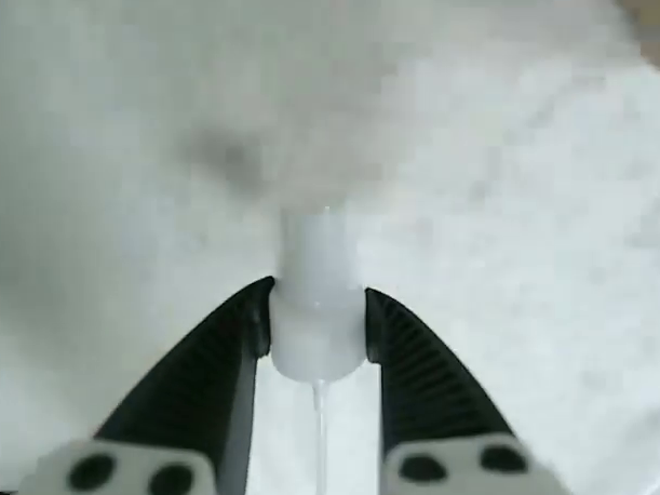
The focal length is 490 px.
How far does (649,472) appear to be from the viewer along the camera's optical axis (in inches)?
7.04

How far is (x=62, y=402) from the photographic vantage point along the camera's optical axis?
0.175m

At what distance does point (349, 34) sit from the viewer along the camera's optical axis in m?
0.119

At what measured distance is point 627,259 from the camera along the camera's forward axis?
0.475 ft

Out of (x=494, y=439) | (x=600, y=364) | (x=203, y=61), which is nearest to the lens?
(x=494, y=439)

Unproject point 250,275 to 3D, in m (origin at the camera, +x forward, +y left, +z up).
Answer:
(0.151, 0.025, -0.009)

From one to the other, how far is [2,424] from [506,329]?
182 millimetres

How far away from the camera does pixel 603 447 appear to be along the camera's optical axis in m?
0.175

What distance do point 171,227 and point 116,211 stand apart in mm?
16

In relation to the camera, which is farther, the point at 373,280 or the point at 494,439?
the point at 373,280

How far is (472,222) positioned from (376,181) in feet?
0.102

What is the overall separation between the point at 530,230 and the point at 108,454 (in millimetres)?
120

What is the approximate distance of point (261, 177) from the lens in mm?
136

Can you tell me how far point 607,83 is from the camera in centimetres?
12.3

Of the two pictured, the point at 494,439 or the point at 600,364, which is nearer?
the point at 494,439

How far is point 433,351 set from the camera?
10.7 centimetres

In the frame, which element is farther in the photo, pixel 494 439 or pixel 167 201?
pixel 167 201

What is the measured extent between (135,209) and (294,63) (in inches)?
2.40

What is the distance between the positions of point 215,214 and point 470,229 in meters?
0.074

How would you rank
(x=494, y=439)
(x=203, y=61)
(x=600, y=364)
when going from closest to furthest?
1. (x=494, y=439)
2. (x=203, y=61)
3. (x=600, y=364)

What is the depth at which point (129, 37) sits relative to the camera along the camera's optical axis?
4.61 inches

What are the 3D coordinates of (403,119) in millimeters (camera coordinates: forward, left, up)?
(129, -19, 34)

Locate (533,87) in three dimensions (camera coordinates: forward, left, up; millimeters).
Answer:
(124, -52, 41)
